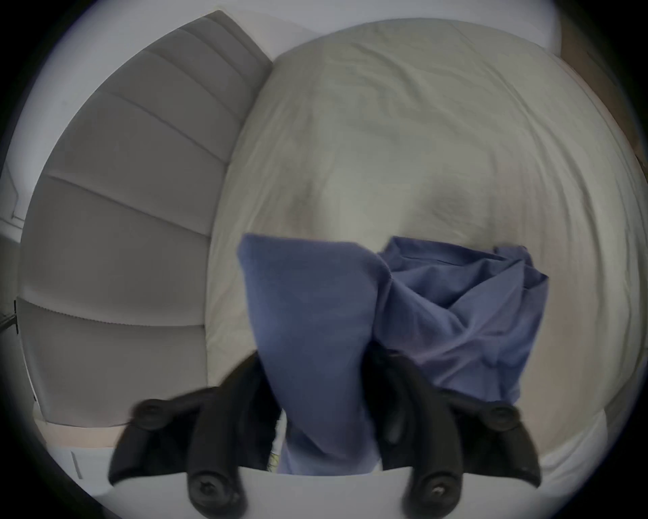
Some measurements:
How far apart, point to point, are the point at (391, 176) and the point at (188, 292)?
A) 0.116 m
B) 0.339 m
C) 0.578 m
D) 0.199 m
B)
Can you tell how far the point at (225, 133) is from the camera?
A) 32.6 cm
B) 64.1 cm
A)
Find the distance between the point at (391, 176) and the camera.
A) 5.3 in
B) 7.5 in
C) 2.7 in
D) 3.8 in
B)
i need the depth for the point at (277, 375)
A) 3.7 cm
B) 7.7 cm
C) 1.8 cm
B)
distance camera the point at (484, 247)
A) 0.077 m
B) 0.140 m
B)
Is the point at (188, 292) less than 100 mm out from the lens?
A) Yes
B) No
B)
